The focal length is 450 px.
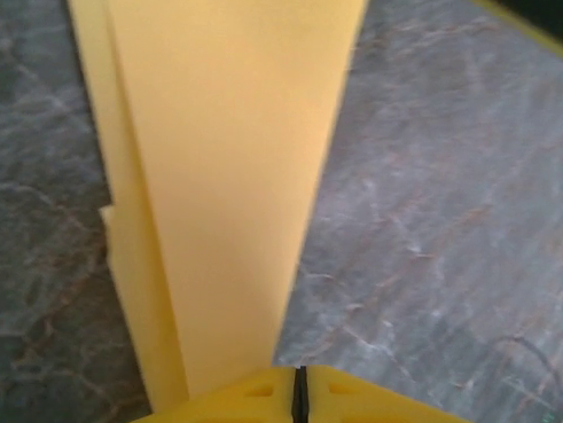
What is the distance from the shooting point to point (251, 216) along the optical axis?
0.270 feet

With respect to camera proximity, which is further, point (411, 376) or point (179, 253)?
point (411, 376)

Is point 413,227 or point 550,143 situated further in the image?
point 550,143

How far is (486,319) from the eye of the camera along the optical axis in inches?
6.67

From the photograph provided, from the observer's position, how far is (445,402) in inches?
6.64

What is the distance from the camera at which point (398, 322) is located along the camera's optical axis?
129 mm

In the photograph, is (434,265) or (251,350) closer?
(251,350)

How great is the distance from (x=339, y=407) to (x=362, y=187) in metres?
0.049

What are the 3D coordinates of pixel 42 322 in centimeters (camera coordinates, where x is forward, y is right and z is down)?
(6.6, -3.5, 1.6)

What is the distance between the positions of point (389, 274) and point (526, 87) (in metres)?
0.074

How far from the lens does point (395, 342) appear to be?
131mm

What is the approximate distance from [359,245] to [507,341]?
4.96 inches

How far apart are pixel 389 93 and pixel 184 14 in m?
0.050

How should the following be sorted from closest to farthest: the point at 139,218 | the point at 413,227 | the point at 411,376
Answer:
the point at 139,218, the point at 413,227, the point at 411,376

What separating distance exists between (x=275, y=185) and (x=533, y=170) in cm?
11.6

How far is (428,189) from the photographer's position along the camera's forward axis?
11.8 cm

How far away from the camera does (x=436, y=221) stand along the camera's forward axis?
12.5 cm

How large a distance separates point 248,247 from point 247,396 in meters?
0.026

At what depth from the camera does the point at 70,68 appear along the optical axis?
59mm

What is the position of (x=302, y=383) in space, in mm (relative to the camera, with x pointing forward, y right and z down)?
(79, 4, 31)

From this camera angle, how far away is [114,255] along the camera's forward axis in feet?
0.227

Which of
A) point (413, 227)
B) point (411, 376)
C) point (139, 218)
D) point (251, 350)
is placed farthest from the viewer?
point (411, 376)

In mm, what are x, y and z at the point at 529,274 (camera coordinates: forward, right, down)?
(183, 103, 26)
